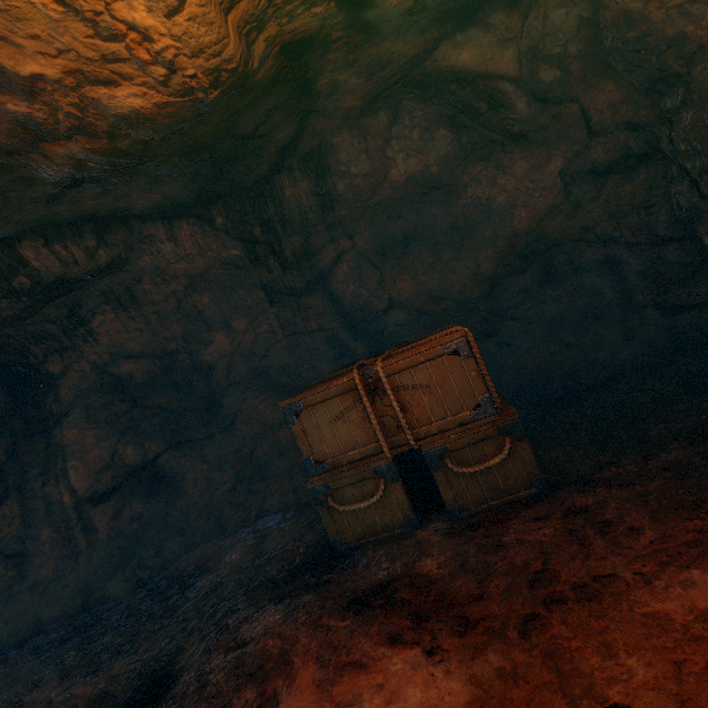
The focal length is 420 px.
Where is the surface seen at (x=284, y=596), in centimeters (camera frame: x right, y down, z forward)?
(-63, 222, 398)

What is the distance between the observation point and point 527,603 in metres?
2.79

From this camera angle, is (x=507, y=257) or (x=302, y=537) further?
(x=507, y=257)

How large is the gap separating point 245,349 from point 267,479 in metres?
2.82

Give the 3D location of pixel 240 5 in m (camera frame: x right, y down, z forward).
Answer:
(-0.88, -2.70, 3.15)

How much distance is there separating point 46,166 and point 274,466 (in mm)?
5039

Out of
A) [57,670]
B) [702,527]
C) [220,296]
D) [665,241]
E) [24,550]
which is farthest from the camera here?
[220,296]

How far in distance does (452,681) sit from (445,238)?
21.2ft

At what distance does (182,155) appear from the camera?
5.32 m

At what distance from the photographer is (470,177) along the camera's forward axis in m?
6.88

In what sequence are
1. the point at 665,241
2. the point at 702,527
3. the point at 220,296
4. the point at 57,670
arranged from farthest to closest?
the point at 220,296 > the point at 665,241 > the point at 57,670 > the point at 702,527

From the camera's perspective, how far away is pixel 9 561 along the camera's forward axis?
6.18 meters

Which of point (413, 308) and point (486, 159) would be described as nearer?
point (486, 159)

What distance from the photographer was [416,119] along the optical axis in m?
6.26

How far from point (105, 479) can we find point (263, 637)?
4.85m

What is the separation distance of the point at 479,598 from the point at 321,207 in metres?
6.34

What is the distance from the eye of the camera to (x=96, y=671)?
4144 millimetres

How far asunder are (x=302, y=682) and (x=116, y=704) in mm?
1962

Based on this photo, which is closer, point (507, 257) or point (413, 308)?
point (507, 257)

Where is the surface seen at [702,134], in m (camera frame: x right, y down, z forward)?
(3.85, -2.43, 4.52)

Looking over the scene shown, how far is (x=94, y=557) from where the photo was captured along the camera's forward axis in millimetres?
6584

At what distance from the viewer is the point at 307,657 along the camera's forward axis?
298cm

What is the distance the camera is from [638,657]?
213 centimetres
